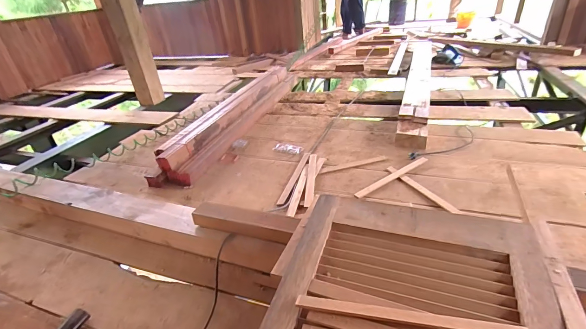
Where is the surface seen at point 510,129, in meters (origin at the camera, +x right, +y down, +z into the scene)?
(1.071, -0.173, 1.527)

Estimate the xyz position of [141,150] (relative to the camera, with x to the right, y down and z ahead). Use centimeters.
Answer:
(-80.6, -7.6, 165.3)

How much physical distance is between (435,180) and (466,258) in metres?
0.618

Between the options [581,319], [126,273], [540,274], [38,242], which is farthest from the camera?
[38,242]

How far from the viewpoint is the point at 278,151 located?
1525mm

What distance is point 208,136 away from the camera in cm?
155.2

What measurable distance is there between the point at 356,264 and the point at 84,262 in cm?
88.0

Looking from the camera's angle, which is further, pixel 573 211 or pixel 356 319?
pixel 573 211

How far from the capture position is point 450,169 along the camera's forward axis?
128.7 centimetres

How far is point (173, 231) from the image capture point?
39.56 inches

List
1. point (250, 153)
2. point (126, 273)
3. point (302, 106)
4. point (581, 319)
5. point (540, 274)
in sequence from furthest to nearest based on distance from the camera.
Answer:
point (302, 106)
point (250, 153)
point (126, 273)
point (540, 274)
point (581, 319)

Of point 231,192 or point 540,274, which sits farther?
point 231,192

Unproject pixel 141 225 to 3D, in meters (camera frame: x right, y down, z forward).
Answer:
(-0.511, 0.207, 1.049)

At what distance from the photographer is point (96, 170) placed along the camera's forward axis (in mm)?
1501

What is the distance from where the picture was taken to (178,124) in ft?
6.265

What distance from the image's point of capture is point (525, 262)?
625 millimetres

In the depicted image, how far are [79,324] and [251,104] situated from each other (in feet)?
4.599

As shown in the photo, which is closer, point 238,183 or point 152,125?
point 238,183

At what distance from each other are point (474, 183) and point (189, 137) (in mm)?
1221

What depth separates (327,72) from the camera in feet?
8.570

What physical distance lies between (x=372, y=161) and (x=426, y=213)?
599 mm

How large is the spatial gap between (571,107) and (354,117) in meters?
1.482

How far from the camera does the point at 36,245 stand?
1090mm
